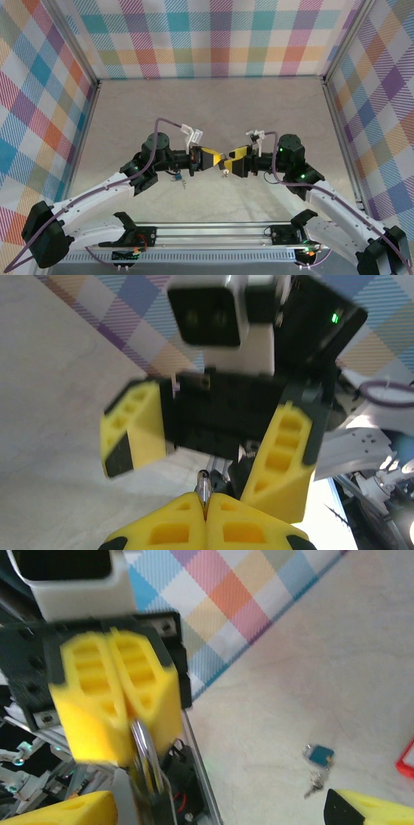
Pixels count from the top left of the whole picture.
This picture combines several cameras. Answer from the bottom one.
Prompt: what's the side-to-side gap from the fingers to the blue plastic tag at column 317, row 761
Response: 13.0 centimetres right

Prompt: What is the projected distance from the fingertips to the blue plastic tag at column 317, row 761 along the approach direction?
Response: 21.6 centimetres

